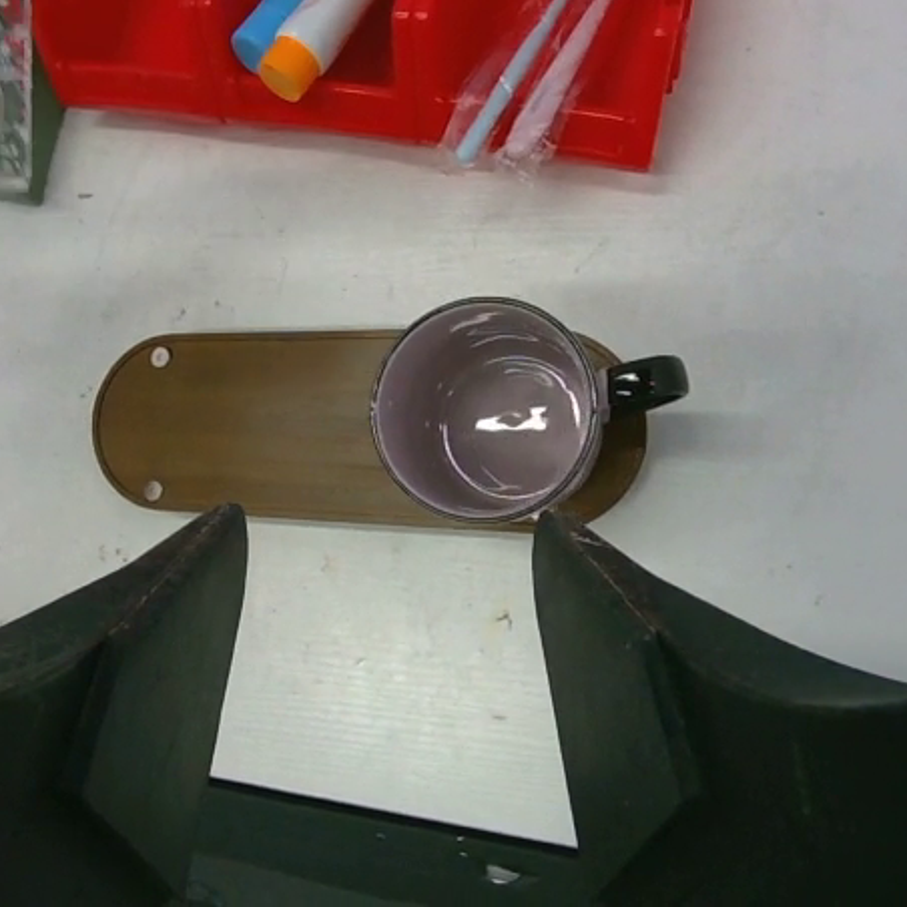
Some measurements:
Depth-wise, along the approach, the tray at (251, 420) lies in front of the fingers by 19.6 centimeters.
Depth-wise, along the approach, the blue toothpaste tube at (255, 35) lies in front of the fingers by 33.9 centimeters.
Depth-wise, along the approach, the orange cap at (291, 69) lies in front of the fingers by 31.1 centimeters.
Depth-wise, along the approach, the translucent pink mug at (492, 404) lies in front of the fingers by 17.5 centimeters.
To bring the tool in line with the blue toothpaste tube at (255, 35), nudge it left.
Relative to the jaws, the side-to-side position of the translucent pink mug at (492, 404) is 4.8 centimeters to the right.
